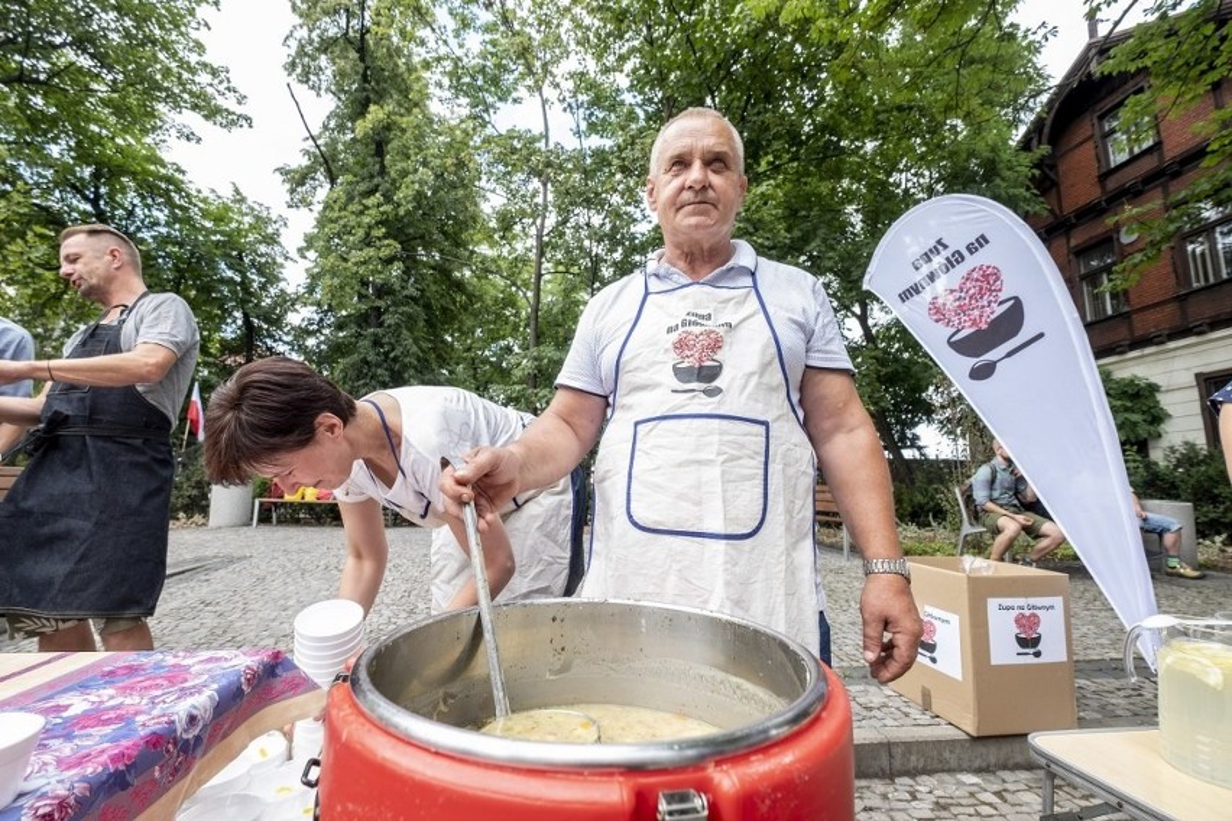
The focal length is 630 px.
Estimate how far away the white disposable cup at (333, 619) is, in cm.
142.2
